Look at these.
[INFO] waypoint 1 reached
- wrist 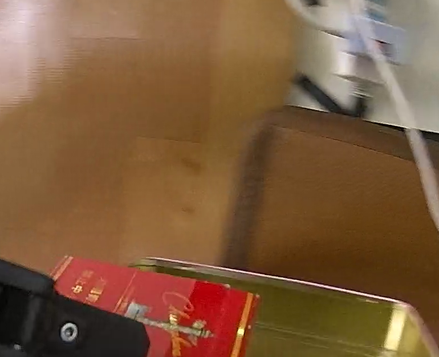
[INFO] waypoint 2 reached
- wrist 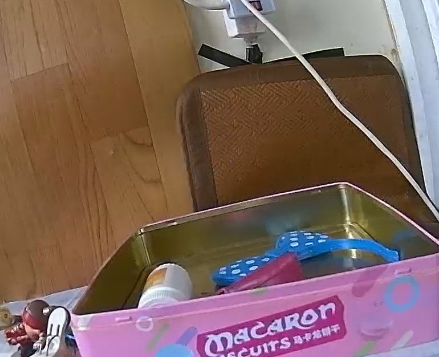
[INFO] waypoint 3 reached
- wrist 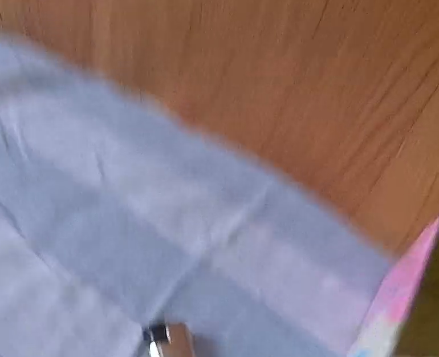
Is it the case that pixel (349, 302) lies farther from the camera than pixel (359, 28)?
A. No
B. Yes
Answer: B
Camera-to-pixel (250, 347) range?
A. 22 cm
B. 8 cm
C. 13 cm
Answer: A
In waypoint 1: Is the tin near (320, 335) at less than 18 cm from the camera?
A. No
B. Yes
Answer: A
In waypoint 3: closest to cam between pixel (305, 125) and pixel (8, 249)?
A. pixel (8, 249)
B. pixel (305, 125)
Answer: A
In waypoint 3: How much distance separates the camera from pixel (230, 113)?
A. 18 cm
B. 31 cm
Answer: B
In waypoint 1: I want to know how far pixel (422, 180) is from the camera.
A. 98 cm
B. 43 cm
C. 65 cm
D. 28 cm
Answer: B
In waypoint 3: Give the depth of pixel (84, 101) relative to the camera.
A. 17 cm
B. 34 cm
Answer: B
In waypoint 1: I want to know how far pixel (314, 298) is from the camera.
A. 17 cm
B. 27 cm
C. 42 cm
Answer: C
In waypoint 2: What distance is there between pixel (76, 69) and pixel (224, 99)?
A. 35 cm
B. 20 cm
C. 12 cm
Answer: B
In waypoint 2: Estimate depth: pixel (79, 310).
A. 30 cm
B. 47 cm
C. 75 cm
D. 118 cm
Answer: A
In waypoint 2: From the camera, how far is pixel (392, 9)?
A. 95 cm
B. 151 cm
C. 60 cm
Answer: C
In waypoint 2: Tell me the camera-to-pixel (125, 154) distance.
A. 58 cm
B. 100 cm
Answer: A
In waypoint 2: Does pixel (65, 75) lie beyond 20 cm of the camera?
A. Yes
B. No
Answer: A
